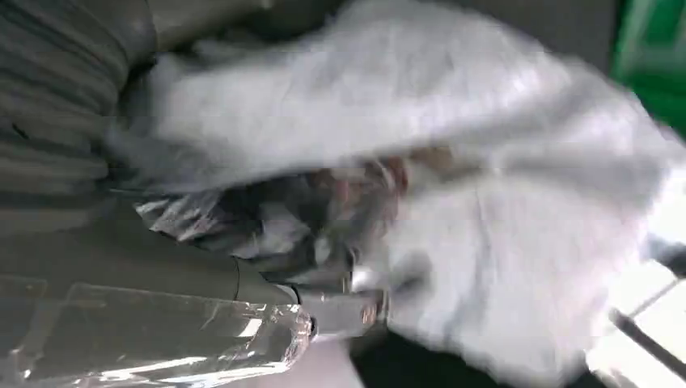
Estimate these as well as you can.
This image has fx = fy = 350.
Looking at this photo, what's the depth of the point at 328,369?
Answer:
About 12 inches from the camera.
